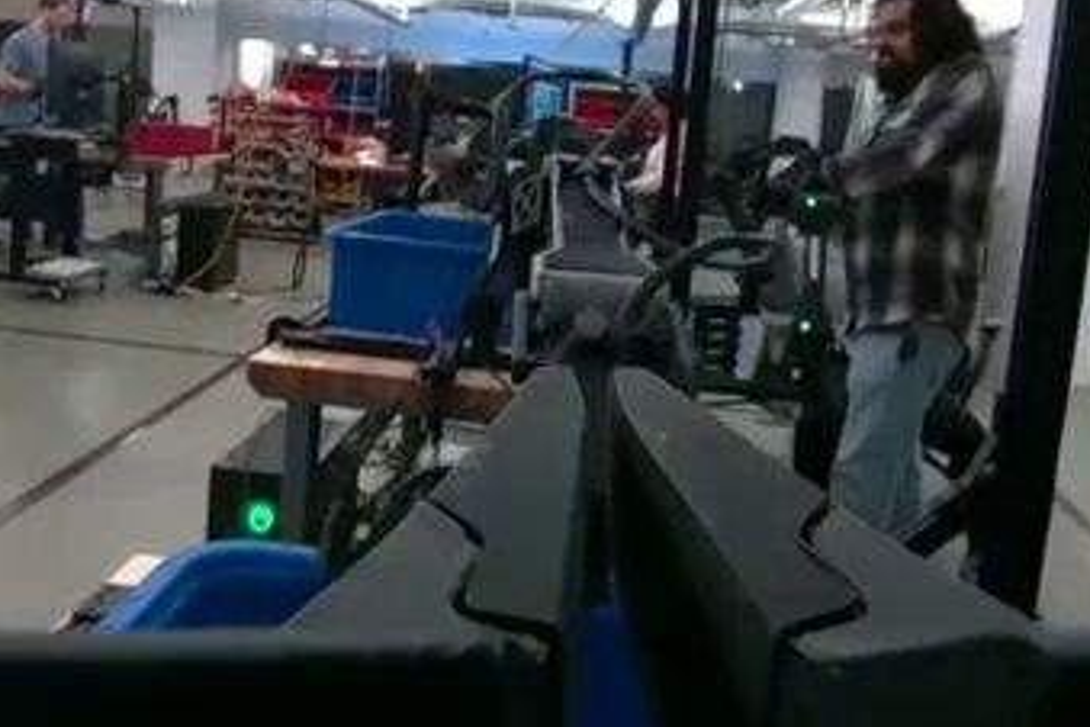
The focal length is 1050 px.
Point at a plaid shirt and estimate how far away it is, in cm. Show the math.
Pixel: (914, 175)
Endpoints: (916, 85), (916, 320)
Size in the image = 320 − 85 = 235 px
True size ≈ 51.5 cm
Distance = focal length × true size / size in the image = 1050 × 51.5 / 235 = 230.1 cm
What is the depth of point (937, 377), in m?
2.222
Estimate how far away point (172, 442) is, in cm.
389.8
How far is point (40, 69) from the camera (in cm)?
581.4
